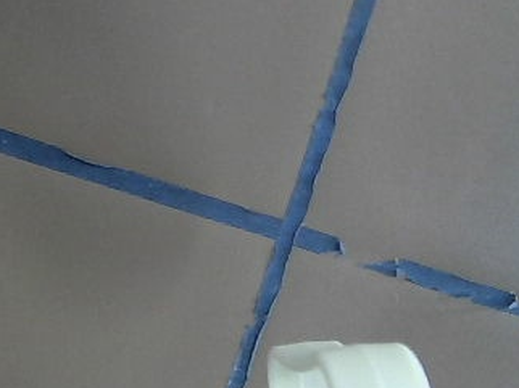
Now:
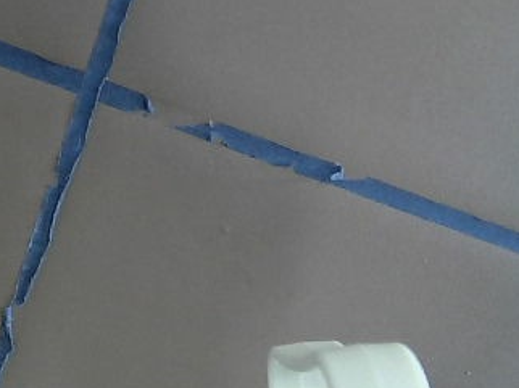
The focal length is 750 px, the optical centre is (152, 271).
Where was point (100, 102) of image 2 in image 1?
[296, 246]
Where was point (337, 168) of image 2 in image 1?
[512, 296]
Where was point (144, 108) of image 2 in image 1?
[336, 250]
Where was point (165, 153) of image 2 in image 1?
[354, 291]
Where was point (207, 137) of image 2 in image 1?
[393, 274]
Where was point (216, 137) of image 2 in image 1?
[401, 273]
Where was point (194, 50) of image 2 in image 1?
[381, 195]
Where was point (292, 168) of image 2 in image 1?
[470, 298]
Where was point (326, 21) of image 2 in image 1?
[501, 162]
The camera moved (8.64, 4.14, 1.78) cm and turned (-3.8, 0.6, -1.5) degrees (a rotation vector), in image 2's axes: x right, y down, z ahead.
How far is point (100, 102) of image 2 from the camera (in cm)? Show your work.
Match in image 1: (296, 246)
Lens distortion: small
With the camera's turn undone = (296, 246) rotated by (3.8, -0.6, 1.5) degrees = (290, 200)
Parallax in x = 290 - 100 = 190 px
Pixels from centre = 290 - 152 = 138 px
Depth = (focal length · move right - pixels from centre · move ahead) / parallax = (750 · 8.64 - 138 · 1.78) / 190 = (6480 - 245.64) / 190 = 6234.36 / 190 = 32.8 cm
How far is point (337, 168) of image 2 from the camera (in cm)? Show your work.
Match in image 1: (512, 296)
Lens distortion: small
With the camera's turn undone = (512, 296) rotated by (3.8, -0.6, 1.5) degrees = (502, 256)
Parallax in x = 502 - 337 = 165 px
Pixels from centre = 502 - 152 = 350 px
Depth = (focal length · move right - pixels from centre · move ahead) / parallax = (750 · 8.64 - 350 · 1.78) / 165 = (6480 - 623) / 165 = 5857 / 165 = 35.5 cm
